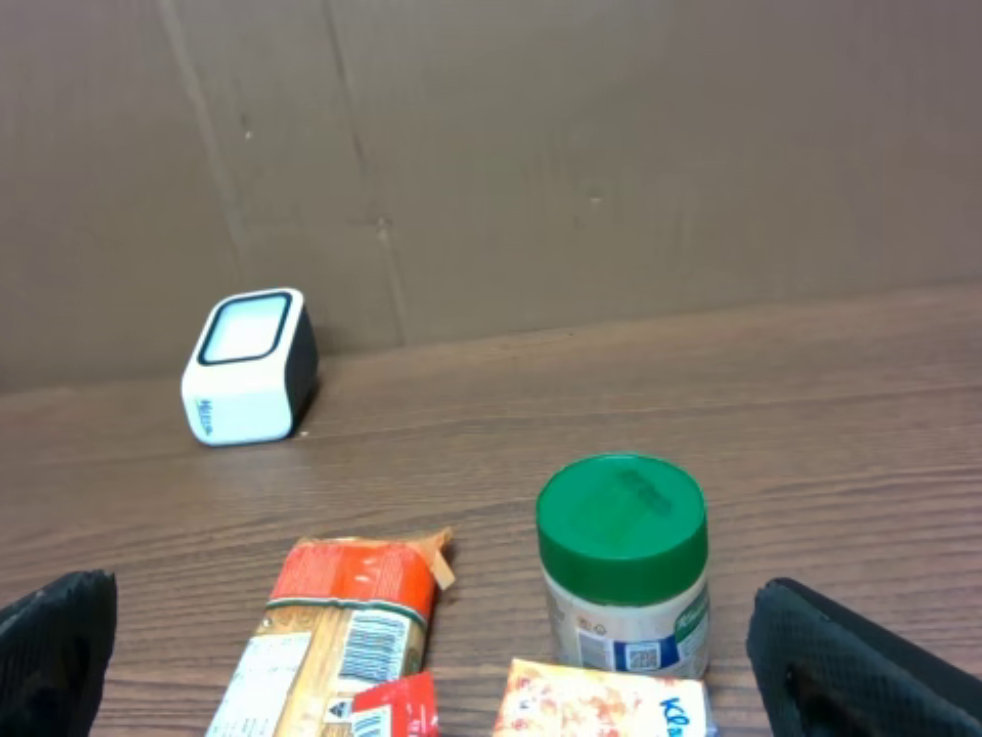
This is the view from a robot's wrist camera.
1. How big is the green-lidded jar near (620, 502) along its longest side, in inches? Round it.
3
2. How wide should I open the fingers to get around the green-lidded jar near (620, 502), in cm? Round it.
6
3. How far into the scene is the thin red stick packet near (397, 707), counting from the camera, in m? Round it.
0.25
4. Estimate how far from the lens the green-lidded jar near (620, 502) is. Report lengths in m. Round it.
0.26
